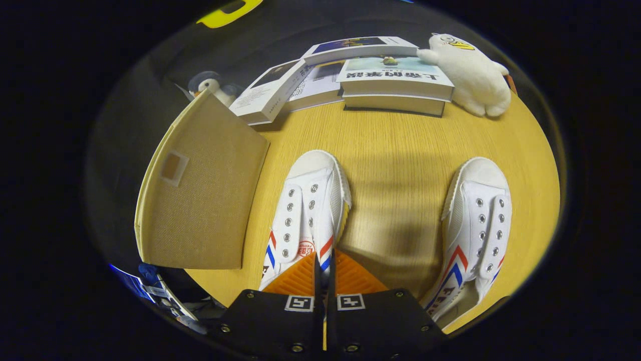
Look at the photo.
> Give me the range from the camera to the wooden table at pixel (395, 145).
Depth: 8.0 in.
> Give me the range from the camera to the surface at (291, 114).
Depth: 12.1 in.
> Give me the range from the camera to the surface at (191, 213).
Depth: 5.6 in.
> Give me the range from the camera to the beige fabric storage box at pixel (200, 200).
Depth: 6.2 in.
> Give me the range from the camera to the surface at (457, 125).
Depth: 7.0 in.
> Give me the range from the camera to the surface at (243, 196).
Depth: 9.0 in.
